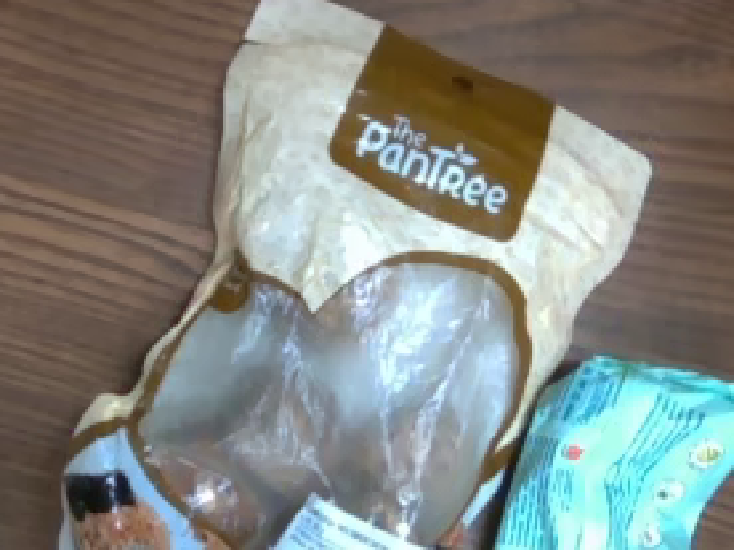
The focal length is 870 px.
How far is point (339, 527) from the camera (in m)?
0.273
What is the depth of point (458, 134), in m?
0.294
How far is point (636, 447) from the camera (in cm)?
28.9
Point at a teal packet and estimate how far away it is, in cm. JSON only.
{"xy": [647, 431], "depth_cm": 28.7}
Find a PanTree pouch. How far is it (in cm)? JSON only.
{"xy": [280, 474], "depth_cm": 27.7}
